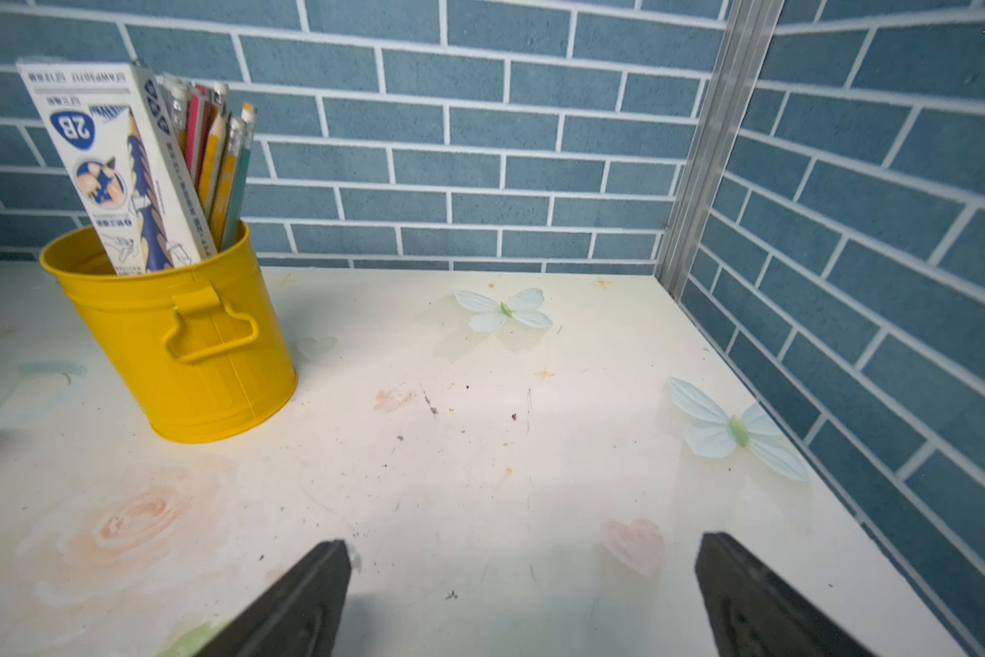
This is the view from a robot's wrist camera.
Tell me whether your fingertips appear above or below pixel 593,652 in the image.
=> above
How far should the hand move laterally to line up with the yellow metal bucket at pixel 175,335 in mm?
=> left 193
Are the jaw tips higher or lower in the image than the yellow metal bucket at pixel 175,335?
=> lower
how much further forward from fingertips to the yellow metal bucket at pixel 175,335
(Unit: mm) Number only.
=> 124
